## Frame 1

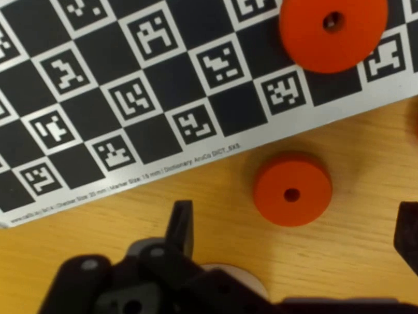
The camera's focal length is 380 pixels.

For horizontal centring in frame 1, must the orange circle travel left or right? left
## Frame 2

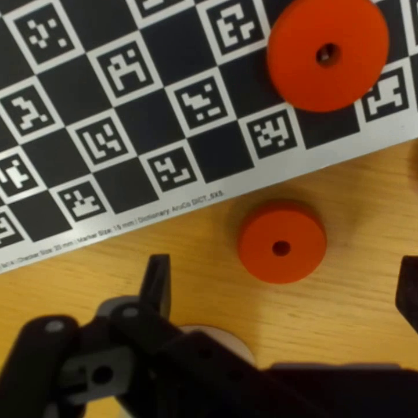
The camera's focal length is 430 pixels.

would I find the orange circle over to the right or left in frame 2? right
